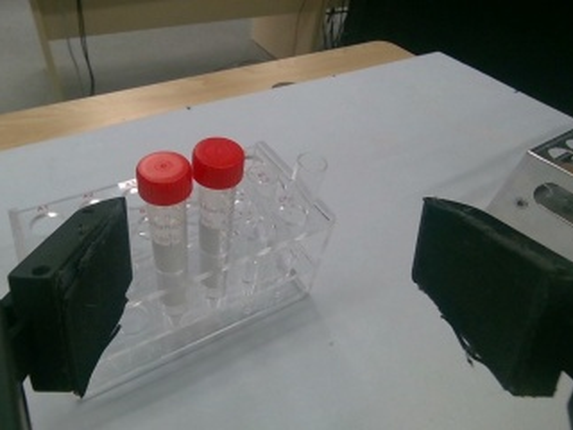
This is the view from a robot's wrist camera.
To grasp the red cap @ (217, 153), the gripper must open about 2 centimeters.
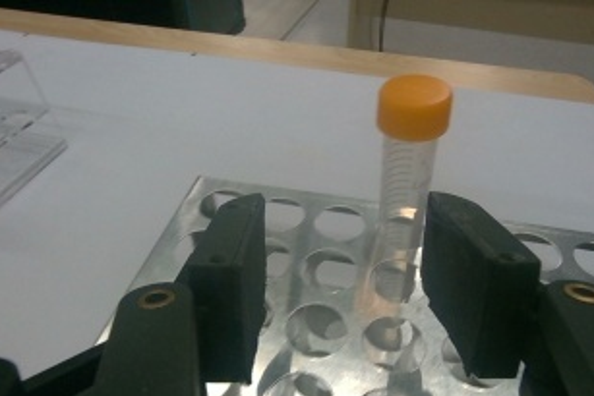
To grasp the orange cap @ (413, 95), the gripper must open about 2 centimeters.
